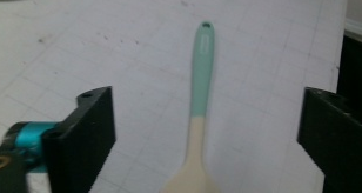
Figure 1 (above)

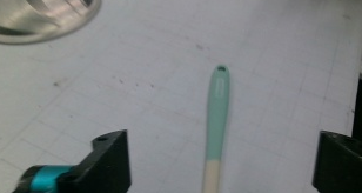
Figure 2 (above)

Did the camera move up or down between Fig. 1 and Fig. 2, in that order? up
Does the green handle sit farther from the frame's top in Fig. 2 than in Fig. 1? yes
